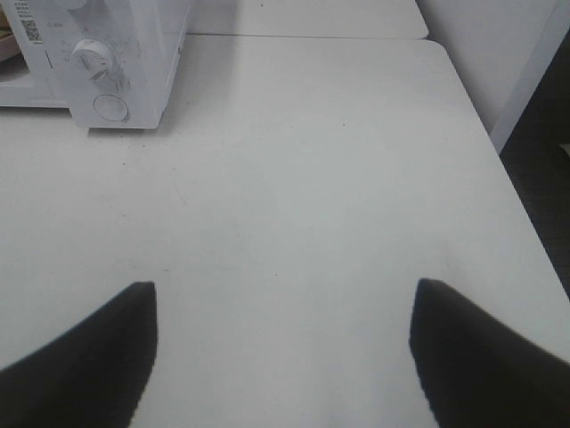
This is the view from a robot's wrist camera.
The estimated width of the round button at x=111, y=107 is 0.034 metres.
